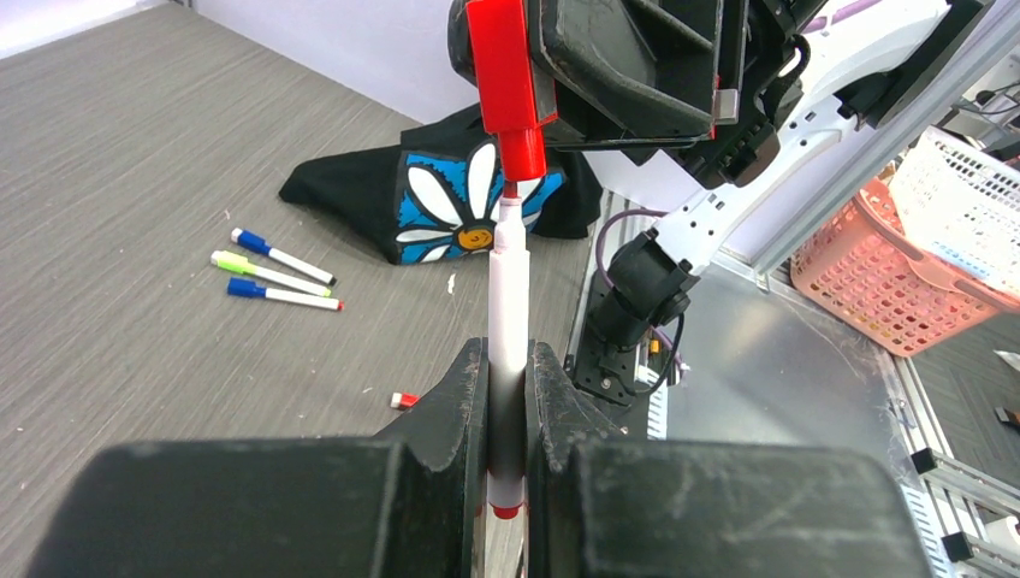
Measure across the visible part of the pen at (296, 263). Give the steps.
Actual span ~ 11.2 cm
Edges: (232, 232), (335, 283)
Span in pixels = sqrt((335 - 232)**2 + (283 - 232)**2) = 115 px
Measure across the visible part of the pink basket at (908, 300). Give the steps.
Actual span ~ 24.7 cm
Edges: (827, 224), (953, 334)
Span in pixels = sqrt((953 - 827)**2 + (334 - 224)**2) = 167 px
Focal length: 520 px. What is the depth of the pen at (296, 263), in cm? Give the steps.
Distance from the camera = focal length * actual span / span in pixels = 520 * 11.2 / 115 = 50.6 cm
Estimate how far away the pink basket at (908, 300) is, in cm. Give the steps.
Distance from the camera = focal length * actual span / span in pixels = 520 * 24.7 / 167 = 76.9 cm
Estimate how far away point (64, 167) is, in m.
0.506
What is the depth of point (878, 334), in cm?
83.6
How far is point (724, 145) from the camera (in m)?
0.281
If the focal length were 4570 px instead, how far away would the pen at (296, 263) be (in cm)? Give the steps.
Distance from the camera = focal length * actual span / span in pixels = 4570 * 11.2 / 115 = 445.1 cm
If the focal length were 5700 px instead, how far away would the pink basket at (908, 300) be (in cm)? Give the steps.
Distance from the camera = focal length * actual span / span in pixels = 5700 * 24.7 / 167 = 843.1 cm
